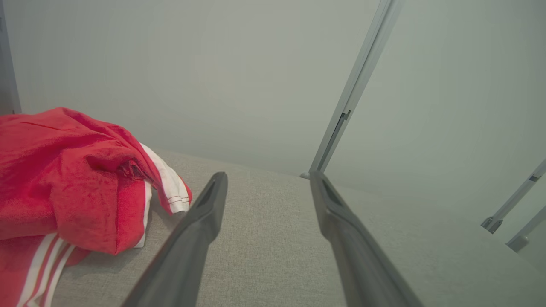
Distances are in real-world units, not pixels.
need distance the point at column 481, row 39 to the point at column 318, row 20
0.539 metres
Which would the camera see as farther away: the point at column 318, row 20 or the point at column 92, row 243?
the point at column 318, row 20
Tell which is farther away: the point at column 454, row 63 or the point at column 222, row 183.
the point at column 454, row 63
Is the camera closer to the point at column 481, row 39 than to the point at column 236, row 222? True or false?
false
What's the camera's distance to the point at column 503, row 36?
0.626 metres
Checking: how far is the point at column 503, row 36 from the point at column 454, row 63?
0.175 metres
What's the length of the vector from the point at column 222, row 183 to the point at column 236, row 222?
0.207 metres
